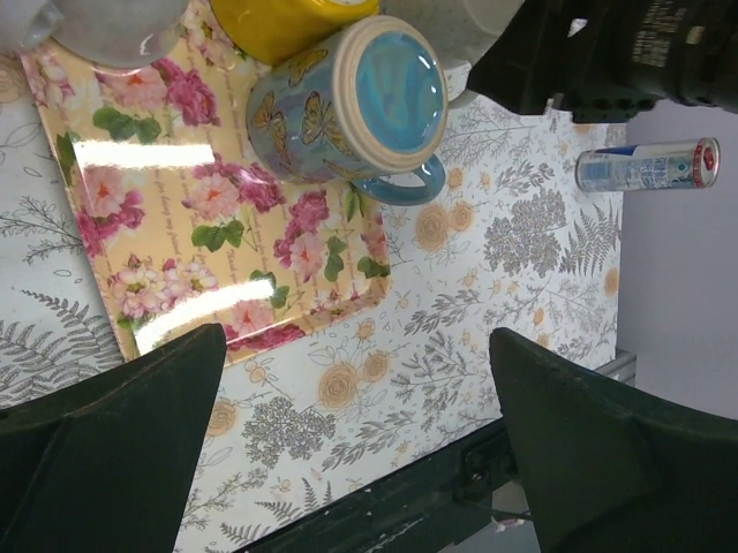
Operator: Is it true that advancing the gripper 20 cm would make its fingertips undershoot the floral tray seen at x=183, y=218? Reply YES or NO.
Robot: NO
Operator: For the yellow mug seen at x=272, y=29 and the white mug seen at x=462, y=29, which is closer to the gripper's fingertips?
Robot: yellow mug
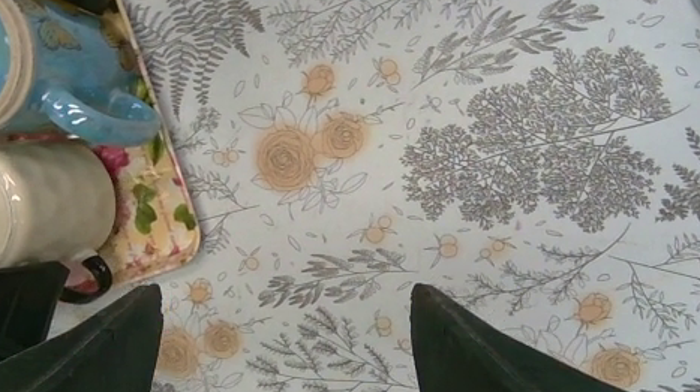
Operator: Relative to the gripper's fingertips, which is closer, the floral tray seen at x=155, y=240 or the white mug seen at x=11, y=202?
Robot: white mug
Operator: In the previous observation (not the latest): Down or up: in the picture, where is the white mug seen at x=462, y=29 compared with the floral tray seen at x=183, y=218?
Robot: up
